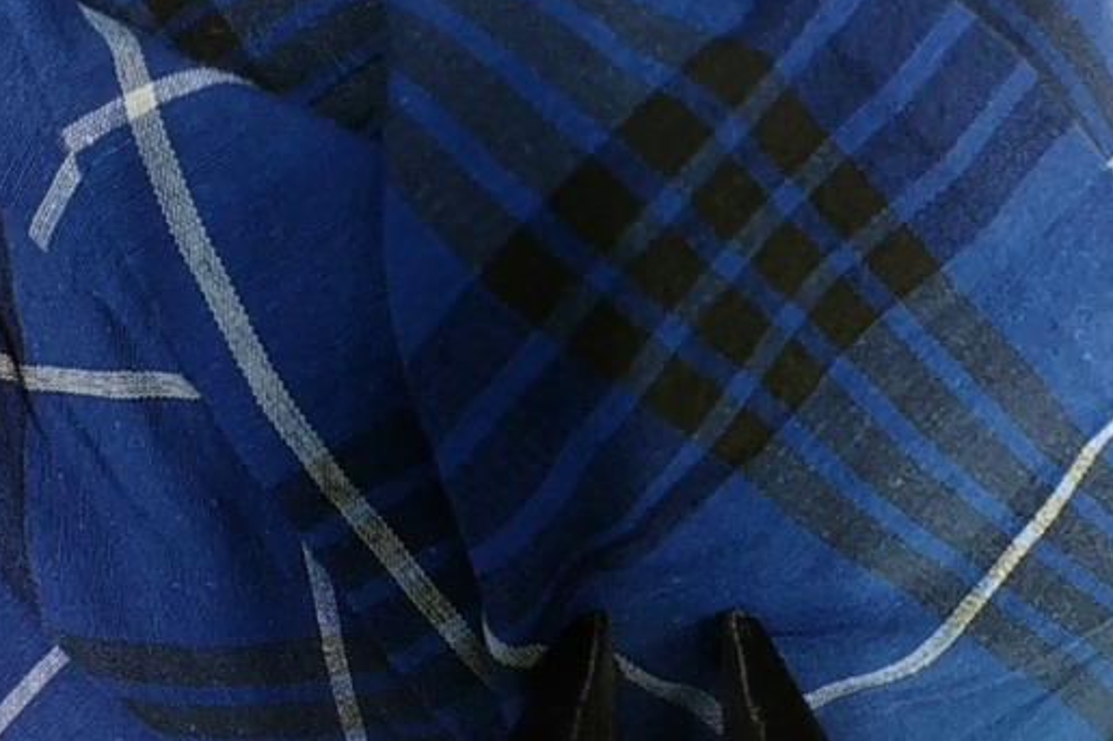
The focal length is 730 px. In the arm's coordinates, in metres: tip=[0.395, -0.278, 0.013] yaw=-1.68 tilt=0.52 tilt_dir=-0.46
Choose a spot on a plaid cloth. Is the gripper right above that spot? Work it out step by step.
Plaid cloth: at (653, 182)
Spot straight below the gripper: (666, 650)
Gap right in the picture ≈ -0.001 m
Gap up in the picture ≈ 0.063 m
Picture right, in the arm's axes = (cos(yaw), sin(yaw)) = (cos(-1.68), sin(-1.68)) = (-0.109, -0.994)
Picture up, in the arm's axes = (-sin(yaw), cos(yaw)) = (0.994, -0.109)
Move = gap right × picture right + gap up × picture up = -0.001 × (-0.109, -0.994) + 0.063 × (0.994, -0.109) = (0.063, -0.006) m
Target = tip + move = (0.395, -0.278) + (0.063, -0.006) = (0.458, -0.284) m
Distance to move = √(0.063² + (-0.006)²) = 0.063 m
Lined up (within 0.02 m)? 0.063 ≥ 0.02, so no
